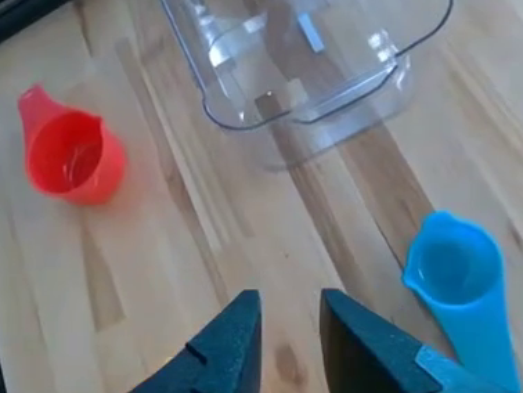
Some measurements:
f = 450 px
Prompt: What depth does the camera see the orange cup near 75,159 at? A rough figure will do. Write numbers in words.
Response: Seventeen inches.

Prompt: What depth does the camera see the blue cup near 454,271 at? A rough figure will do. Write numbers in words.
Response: Thirteen inches.

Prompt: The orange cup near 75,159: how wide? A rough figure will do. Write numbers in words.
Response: Four inches.

